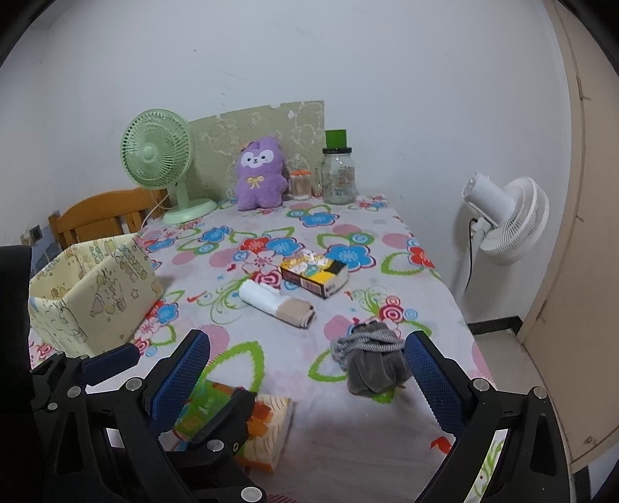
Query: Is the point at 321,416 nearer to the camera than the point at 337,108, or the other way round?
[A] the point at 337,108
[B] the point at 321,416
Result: B
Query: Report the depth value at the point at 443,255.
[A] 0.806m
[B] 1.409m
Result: A
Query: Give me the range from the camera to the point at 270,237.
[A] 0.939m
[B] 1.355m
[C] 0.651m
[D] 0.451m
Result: D
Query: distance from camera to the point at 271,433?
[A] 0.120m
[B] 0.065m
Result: A
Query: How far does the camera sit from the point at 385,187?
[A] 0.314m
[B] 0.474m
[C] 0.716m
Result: C
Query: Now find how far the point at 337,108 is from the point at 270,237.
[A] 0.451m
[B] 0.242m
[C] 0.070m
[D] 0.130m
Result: A
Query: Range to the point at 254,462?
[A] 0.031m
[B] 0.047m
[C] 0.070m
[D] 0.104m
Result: D
